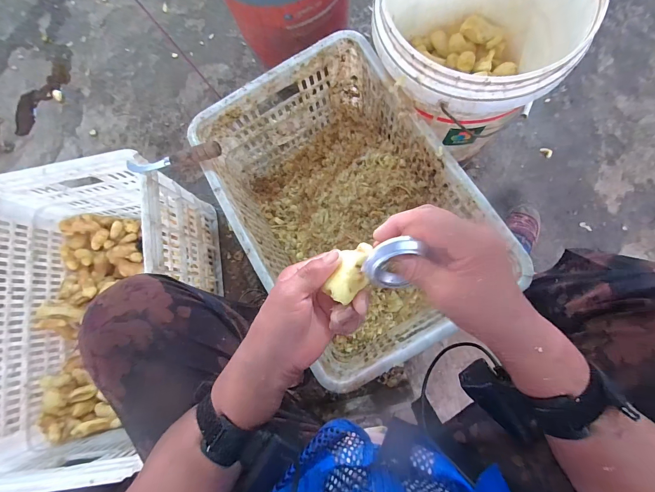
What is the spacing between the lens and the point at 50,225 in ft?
2.205

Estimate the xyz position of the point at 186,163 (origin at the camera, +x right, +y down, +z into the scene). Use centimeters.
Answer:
(-23.8, -14.0, 49.8)

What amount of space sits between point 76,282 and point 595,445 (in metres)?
0.916

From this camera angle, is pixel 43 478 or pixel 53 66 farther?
pixel 53 66

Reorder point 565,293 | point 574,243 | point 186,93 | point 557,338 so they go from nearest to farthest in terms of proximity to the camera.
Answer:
point 557,338, point 565,293, point 574,243, point 186,93

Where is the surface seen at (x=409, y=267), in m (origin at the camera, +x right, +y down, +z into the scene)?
(0.070, 0.018, 0.250)

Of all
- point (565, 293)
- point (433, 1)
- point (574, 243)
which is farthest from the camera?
point (574, 243)

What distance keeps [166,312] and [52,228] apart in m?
0.592

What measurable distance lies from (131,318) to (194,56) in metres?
0.862

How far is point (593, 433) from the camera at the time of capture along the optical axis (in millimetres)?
219

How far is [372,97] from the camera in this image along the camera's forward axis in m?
0.581

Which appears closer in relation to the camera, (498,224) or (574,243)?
(498,224)

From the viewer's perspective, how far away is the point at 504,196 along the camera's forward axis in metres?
0.742

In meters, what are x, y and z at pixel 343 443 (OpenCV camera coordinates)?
(0.019, 0.239, 0.357)

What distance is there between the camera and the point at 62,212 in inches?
26.99

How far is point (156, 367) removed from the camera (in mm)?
299

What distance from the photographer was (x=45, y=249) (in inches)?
25.72

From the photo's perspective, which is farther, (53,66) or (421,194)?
(53,66)

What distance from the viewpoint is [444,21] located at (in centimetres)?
59.0

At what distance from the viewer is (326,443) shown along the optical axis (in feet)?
1.157

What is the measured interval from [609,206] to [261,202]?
859mm

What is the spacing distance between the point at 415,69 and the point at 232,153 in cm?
40.0

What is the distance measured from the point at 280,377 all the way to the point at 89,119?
100.5 centimetres
